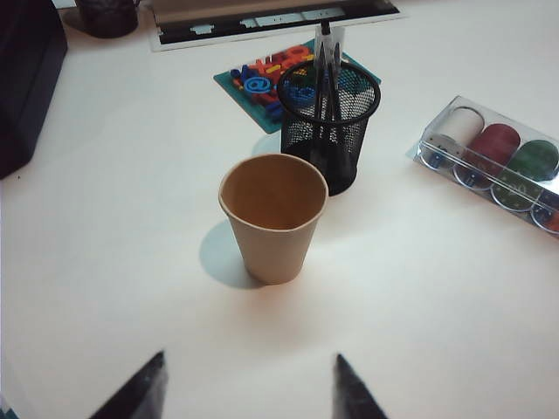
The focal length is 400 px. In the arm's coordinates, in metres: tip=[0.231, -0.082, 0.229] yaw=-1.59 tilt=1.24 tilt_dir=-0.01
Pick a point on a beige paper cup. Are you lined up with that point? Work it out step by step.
Beige paper cup: pixel (272, 194)
Where the gripper would land if it went straight down: below the image
Gap right in the image ≈ -0.007 m
Gap up in the image ≈ 0.193 m
Image right, in the arm's axes = (cos(yaw), sin(yaw)) = (cos(-1.59), sin(-1.59)) = (-0.019, -1.000)
Image up, in the arm's axes = (-sin(yaw), cos(yaw)) = (1.000, -0.019)
Move = gap right × image right + gap up × image up = -0.007 × (-0.019, -1.000) + 0.193 × (1.000, -0.019) = (0.193, 0.003) m
Goal = tip + move = (0.231, -0.082) + (0.193, 0.003) = (0.424, -0.079) m
Distance to move = √(0.193² + 0.003²) = 0.193 m
Lined up (within 0.02 m)? 0.193 ≥ 0.02, so no
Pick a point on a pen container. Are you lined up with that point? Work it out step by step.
Pen container: pixel (325, 124)
Where the gripper would land if it went straight down: below the image
Gap right in the image ≈ 0.037 m
Gap up in the image ≈ 0.232 m
Image right, in the arm's axes = (cos(yaw), sin(yaw)) = (cos(-1.59), sin(-1.59)) = (-0.019, -1.000)
Image up, in the arm's axes = (-sin(yaw), cos(yaw)) = (1.000, -0.019)
Move = gap right × image right + gap up × image up = 0.037 × (-0.019, -1.000) + 0.232 × (1.000, -0.019) = (0.231, -0.041) m
Goal = tip + move = (0.231, -0.082) + (0.231, -0.041) = (0.462, -0.123) m
Distance to move = √(0.231² + (-0.041)²) = 0.235 m
Lined up (within 0.02 m)? 0.235 ≥ 0.02, so no
